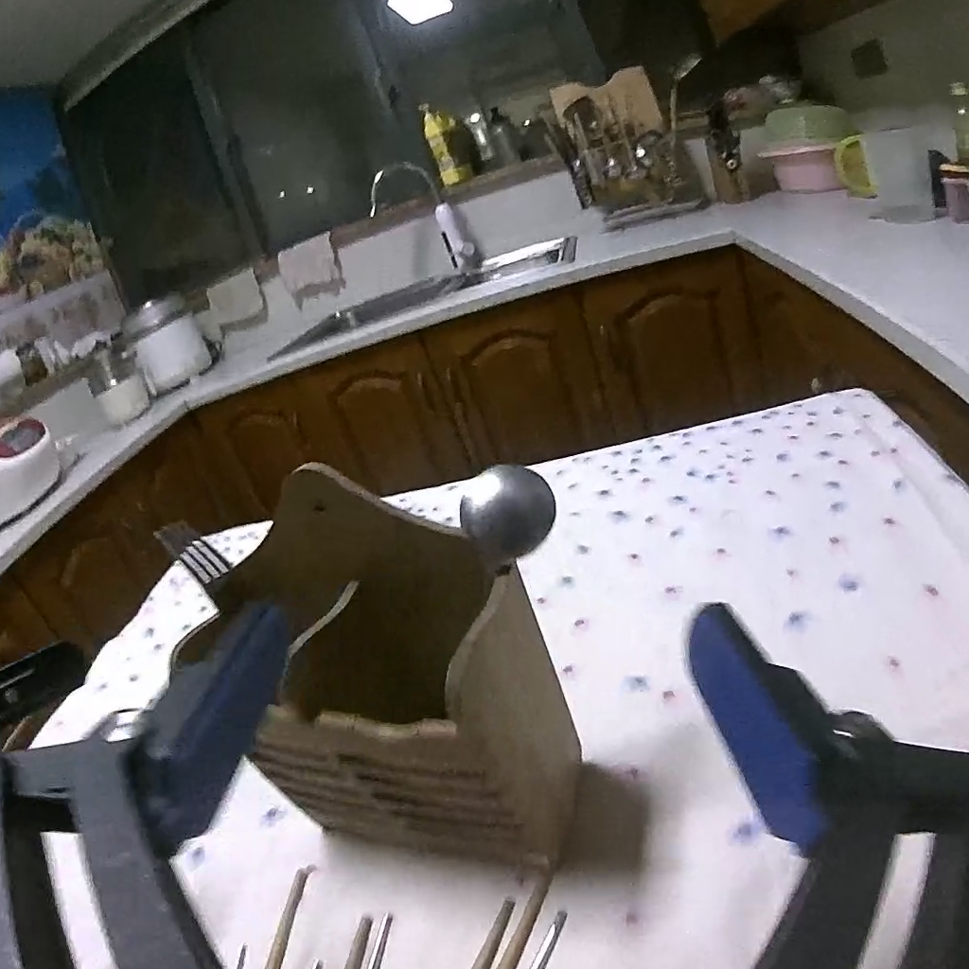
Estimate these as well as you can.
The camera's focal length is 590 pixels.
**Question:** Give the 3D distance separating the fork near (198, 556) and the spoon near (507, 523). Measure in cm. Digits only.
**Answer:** 14.8

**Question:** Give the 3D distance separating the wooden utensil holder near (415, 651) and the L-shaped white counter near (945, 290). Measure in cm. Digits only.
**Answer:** 62.7

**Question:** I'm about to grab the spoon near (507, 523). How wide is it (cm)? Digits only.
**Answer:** 3.5

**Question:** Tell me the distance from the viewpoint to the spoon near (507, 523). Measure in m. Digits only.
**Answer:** 0.208

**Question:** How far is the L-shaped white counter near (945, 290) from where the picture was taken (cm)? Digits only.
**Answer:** 46.4

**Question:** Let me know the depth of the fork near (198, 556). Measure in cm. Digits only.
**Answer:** 24.6

